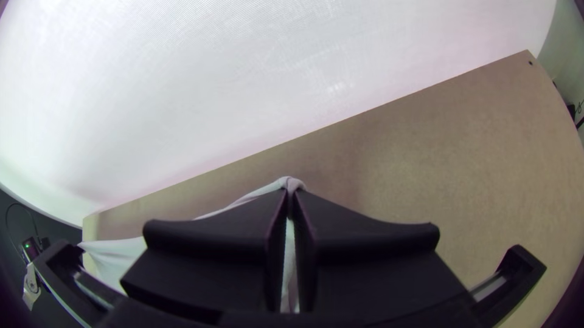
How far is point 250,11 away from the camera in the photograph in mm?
113

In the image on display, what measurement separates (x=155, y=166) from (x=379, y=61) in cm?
28.2

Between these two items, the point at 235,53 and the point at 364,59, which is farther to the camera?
the point at 364,59

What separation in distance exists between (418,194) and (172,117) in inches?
8.46

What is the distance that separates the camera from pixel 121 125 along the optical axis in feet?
0.54

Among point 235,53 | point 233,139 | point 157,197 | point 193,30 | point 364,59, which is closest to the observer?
point 193,30

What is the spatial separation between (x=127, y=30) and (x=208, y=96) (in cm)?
9.1

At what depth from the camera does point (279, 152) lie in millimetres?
185

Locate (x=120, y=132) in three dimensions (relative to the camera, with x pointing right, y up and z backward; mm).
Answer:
(-185, 7, -171)

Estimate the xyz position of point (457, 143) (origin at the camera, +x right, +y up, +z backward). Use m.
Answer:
(0.127, -0.003, -0.122)

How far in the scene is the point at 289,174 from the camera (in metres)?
0.17

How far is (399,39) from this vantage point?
0.14 meters

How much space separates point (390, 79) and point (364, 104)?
34 millimetres

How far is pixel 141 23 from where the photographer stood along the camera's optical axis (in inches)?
3.95

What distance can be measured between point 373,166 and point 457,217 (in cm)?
7.7

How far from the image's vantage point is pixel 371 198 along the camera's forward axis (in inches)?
5.37

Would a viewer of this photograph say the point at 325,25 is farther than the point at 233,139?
No

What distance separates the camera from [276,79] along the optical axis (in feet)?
0.53

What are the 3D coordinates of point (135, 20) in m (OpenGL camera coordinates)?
(-0.107, 0.082, -0.097)

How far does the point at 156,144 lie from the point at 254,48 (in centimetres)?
15.6

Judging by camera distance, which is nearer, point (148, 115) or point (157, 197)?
point (148, 115)

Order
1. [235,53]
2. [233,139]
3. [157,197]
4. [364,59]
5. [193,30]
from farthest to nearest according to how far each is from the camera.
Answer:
[157,197] > [233,139] > [364,59] > [235,53] > [193,30]

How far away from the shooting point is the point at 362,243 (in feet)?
0.12
